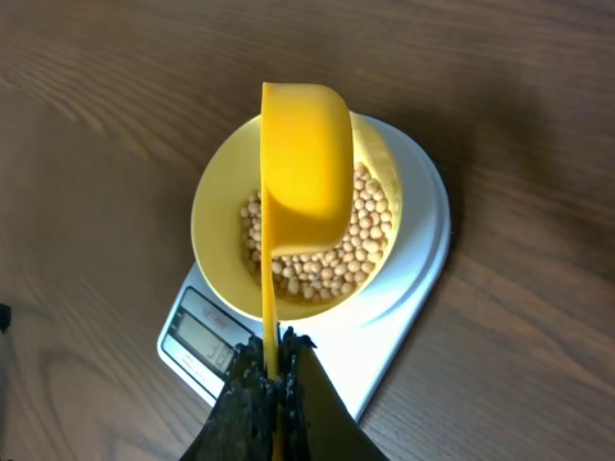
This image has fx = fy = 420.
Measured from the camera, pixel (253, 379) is seventy-three millimetres away.
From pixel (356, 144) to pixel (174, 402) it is two hundred thirty-three millimetres.
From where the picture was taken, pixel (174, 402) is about three hundred eight millimetres away.
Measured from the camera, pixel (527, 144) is two hundred sixty-two millimetres away.
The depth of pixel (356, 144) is two hundred thirty-one millimetres.
